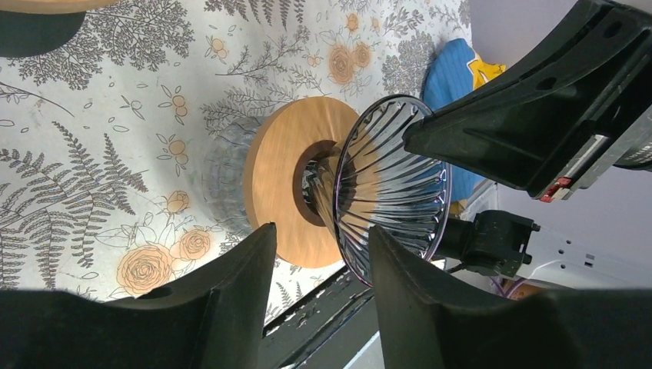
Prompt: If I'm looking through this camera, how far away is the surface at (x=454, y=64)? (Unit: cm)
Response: 51.0

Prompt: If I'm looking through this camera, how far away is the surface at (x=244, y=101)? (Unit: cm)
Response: 30.1

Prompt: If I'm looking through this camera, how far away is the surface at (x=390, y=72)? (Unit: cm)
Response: 45.0

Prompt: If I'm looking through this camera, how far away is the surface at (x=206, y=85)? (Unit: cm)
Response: 27.5

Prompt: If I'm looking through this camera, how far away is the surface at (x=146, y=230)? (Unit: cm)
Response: 25.2

